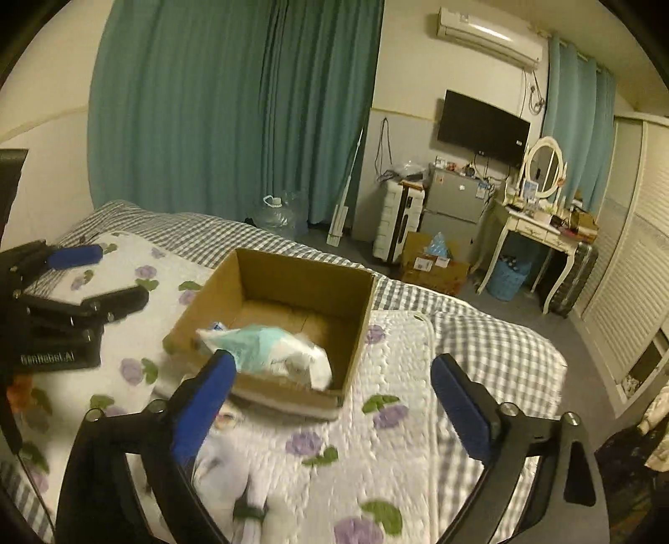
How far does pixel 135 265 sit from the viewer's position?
408 millimetres

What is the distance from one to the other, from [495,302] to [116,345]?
210.4 cm

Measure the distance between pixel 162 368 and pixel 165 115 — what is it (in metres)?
1.362

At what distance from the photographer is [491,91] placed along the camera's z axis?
4.247ft

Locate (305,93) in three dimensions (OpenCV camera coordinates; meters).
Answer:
(-0.242, -1.576, 1.754)

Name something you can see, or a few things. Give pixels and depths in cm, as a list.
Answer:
- floral quilt [376, 440]: 26.3 cm
- open cardboard box [268, 272]: 39.6 cm

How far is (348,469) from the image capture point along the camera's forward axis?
9.04 inches

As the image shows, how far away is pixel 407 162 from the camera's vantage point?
1605 millimetres

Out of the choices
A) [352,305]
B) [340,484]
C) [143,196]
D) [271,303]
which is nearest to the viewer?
[340,484]

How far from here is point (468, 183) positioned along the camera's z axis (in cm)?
146.8

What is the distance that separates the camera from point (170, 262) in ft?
1.520

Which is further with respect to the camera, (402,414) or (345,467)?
(402,414)

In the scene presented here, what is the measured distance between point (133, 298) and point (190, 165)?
1565 millimetres

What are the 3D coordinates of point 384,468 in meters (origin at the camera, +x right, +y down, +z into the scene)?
(0.054, 0.199, 0.216)

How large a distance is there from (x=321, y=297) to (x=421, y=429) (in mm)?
245

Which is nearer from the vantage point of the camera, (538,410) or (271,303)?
(538,410)

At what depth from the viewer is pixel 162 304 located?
1.284ft

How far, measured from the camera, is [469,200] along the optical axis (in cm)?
152.2
